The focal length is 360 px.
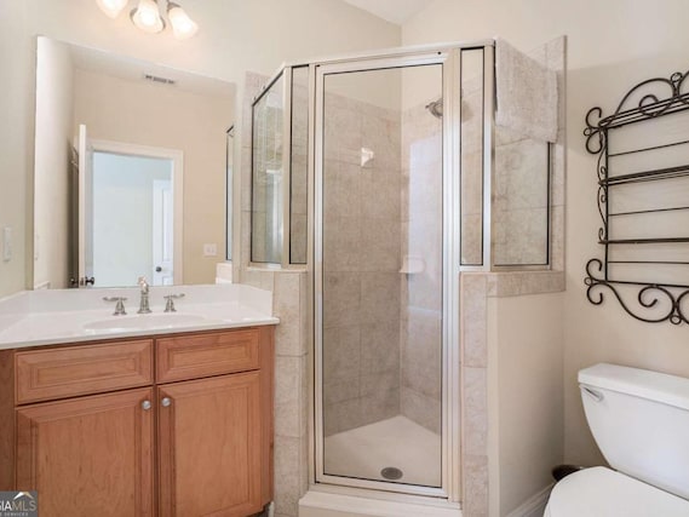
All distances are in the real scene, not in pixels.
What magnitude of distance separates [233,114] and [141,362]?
1339 millimetres

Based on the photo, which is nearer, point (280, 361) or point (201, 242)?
point (280, 361)

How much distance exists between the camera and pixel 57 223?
1637 millimetres

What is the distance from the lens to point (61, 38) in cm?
158

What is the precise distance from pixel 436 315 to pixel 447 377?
0.28m

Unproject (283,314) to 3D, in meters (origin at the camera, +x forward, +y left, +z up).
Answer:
(1.58, 0.26, -0.24)

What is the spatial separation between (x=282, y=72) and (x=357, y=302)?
1227 mm

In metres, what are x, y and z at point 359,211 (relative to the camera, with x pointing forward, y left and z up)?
(1.97, -0.08, 0.26)

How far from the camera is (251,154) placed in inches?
78.2

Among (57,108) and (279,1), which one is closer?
(57,108)

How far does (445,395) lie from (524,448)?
39 centimetres

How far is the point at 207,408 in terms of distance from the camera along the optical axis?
1412mm

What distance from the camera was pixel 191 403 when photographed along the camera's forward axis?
1.38 m

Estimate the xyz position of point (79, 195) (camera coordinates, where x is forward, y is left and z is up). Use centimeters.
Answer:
(169, 123, 29)

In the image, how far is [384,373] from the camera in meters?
2.13

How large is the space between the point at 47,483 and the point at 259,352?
0.76 meters

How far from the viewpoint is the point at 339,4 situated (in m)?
2.32

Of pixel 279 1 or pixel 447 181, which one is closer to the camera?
pixel 447 181

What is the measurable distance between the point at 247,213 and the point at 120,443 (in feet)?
3.82

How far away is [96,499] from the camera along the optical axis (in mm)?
1227

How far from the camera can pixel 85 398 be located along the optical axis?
4.00 feet
